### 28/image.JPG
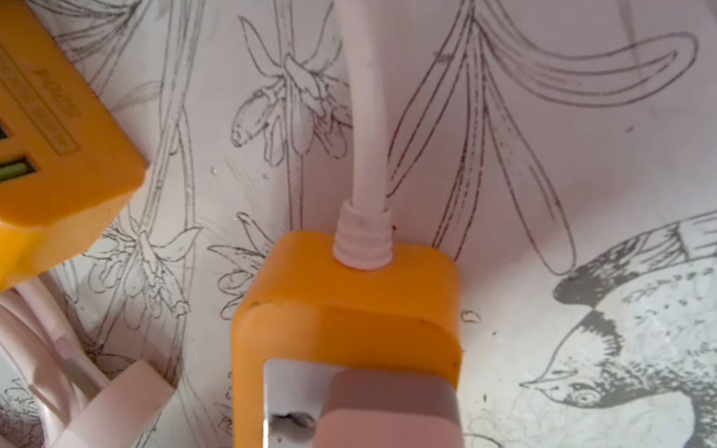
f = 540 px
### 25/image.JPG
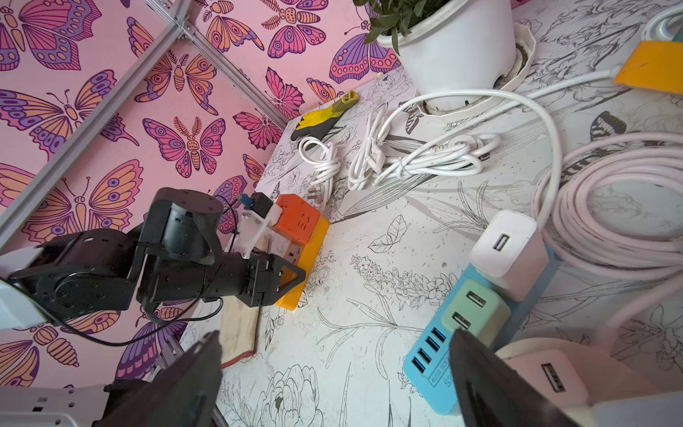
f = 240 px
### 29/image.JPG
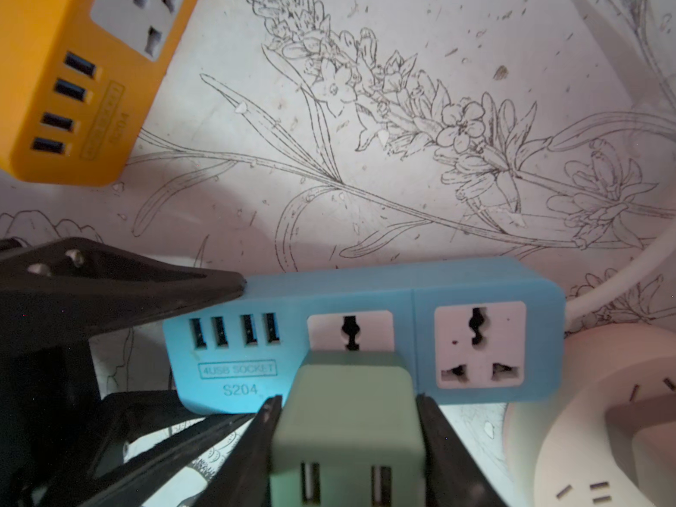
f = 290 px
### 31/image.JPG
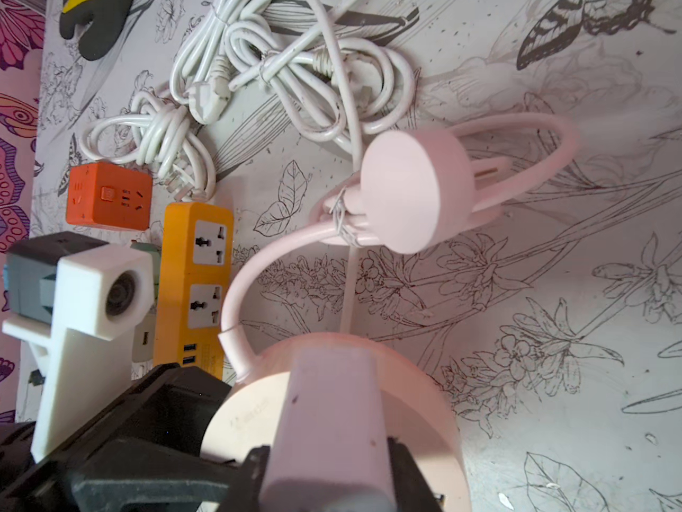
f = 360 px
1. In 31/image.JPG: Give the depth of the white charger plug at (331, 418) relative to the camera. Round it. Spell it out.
three inches
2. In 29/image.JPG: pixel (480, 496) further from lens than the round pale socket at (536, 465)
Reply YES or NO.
NO
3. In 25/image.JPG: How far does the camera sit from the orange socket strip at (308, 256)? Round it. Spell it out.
sixteen inches
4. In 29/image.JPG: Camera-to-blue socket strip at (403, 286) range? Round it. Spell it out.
four inches
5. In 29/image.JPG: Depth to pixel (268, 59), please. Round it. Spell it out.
five inches
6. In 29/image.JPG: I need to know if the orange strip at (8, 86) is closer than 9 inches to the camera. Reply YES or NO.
YES
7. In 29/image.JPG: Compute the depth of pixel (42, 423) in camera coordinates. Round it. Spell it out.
four inches
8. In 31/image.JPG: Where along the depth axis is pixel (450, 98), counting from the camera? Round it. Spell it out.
nine inches
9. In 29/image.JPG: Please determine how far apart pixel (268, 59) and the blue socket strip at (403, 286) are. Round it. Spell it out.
five inches
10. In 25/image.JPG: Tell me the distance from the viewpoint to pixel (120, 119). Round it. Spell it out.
twenty-four inches
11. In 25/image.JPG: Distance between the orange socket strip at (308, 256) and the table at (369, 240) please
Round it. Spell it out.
four inches
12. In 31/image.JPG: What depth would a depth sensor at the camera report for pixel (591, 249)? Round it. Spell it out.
seven inches
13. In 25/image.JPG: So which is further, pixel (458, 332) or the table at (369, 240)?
the table at (369, 240)
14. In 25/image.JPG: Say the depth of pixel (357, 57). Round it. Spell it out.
twenty-four inches
